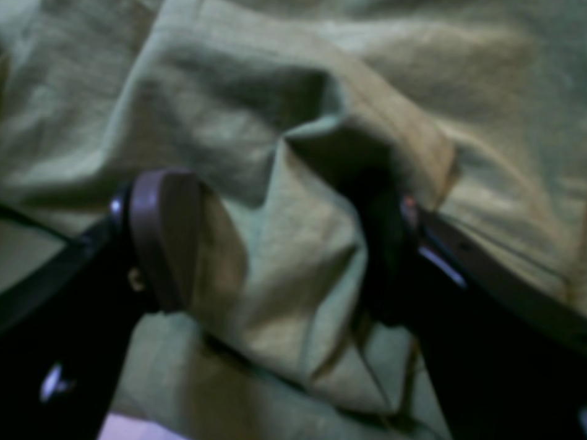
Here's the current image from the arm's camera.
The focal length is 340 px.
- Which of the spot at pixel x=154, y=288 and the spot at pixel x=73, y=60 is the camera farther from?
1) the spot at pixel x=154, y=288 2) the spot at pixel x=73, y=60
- 2)
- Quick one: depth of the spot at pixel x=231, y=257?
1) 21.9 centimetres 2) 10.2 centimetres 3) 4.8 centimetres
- 2)
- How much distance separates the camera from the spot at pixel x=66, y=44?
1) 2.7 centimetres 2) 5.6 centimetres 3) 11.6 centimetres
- 3)
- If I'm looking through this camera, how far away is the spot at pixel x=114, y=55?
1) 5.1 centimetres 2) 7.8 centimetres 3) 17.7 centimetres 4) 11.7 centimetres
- 4)
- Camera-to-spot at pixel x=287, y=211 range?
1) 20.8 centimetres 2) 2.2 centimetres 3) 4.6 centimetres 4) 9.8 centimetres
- 4)
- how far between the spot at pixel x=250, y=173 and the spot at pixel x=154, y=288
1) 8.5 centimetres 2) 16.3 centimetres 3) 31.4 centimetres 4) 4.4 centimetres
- 4)
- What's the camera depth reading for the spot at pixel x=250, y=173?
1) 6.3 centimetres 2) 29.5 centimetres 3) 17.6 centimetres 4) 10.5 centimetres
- 4)
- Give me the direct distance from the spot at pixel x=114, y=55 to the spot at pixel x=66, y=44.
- 1.8 centimetres
